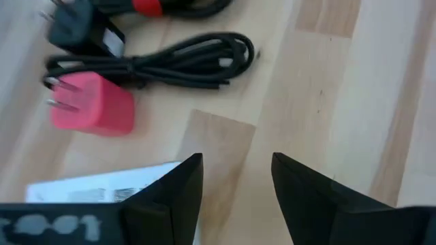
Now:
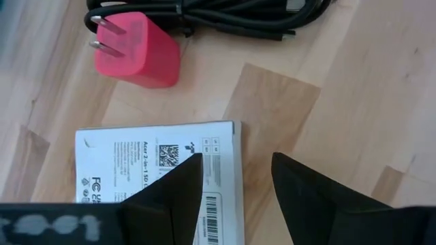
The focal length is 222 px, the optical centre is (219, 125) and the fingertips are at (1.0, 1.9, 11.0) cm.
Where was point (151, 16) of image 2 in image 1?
[105, 74]
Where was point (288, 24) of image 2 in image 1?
[223, 76]
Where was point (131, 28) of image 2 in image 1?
[85, 86]
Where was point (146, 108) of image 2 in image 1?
[102, 156]
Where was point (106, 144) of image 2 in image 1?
[60, 195]
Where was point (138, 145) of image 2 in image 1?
[94, 192]
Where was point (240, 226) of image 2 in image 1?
out of view
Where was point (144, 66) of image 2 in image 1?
[100, 118]
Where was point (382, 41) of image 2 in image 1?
[296, 86]
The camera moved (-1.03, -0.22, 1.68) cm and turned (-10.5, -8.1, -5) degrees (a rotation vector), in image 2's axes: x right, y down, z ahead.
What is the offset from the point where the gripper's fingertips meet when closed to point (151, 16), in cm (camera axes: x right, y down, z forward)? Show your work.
Same point in image 1: (105, 74)
Lens distortion: small
Corrected for the turn = (105, 74) rotated by (10.5, 8.1, 5) degrees = (143, 25)
Parallax in y = 25 - 16 = 9 px, too small to triangulate
Estimated depth ~ 12.9 cm
Right of the camera = (x - centre x) * depth / focal length = (151 - 219) * 12.9 / 222 = -4.0 cm
Down from the camera = (y - centre y) * depth / focal length = (16 - 125) * 12.9 / 222 = -6.3 cm
Offset = (right, down, depth) - fingertips = (-4.0, -6.3, 12.9) - (1.0, 1.9, 11.0) = (-5.0, -8.2, 1.9) cm
Between the fingers? no
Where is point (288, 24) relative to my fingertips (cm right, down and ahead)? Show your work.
Same point in image 1: (223, 76)
Lens distortion: small
Corrected for the turn = (223, 76) rotated by (10.5, 8.1, 5) degrees = (262, 32)
Parallax in x = 262 - 288 = -26 px
Pixels from centre = 262 - 219 = 43 px
Depth = (focal length * move right - pixels from centre * move ahead) / parallax = (222 * (-1.03) - 43 * 1.68) / (-26) = (-228.66 - 72.24) / (-26) = -300.9 / (-26) = 11.6 cm
Right of the camera = (x - centre x) * depth / focal length = (288 - 219) * 11.6 / 222 = 3.6 cm
Down from the camera = (y - centre y) * depth / focal length = (24 - 125) * 11.6 / 222 = -5.3 cm
Offset = (right, down, depth) - fingertips = (3.6, -5.3, 11.6) - (1.0, 1.9, 11.0) = (2.6, -7.2, 0.6) cm
Between the fingers? no
